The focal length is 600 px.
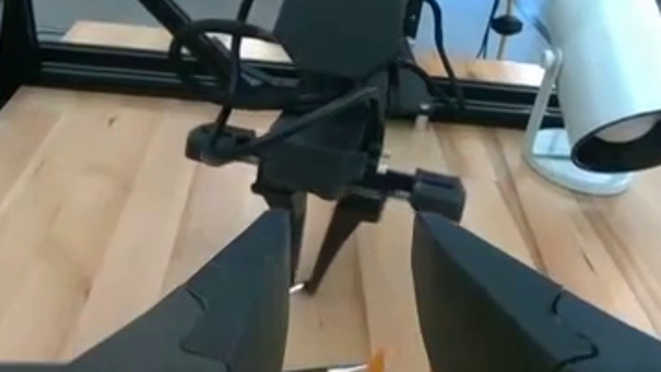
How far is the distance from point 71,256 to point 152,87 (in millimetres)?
243

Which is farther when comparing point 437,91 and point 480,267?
point 437,91

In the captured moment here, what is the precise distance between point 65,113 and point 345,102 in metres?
0.36

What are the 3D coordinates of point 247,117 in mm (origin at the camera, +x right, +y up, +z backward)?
(-85, 69, -601)

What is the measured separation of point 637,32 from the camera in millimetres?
497

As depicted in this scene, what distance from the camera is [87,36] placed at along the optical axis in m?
0.70

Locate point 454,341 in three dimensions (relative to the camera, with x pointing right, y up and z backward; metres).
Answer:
(0.017, -0.022, -0.086)

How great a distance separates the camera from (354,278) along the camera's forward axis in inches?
17.18

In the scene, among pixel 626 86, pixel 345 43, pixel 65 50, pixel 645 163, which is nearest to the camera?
pixel 345 43

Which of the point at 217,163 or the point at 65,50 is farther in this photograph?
the point at 65,50

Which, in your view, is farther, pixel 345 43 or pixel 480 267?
pixel 345 43

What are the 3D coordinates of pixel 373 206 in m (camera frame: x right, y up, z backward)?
(0.027, -0.013, -0.392)

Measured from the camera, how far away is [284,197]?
38.6 centimetres

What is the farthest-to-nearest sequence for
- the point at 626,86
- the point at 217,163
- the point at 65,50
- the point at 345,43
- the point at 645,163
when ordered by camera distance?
the point at 65,50 > the point at 645,163 > the point at 626,86 > the point at 217,163 > the point at 345,43

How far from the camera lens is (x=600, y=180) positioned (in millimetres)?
564

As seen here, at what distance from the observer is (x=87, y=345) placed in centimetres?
35.8

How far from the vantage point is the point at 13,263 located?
0.40 meters

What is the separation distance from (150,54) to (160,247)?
29.2 centimetres

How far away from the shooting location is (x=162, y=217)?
1.517ft

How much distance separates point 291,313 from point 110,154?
234 millimetres

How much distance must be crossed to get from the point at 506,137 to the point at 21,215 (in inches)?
18.28

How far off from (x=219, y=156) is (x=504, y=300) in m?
0.33

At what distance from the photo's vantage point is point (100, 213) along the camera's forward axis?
45.5 centimetres
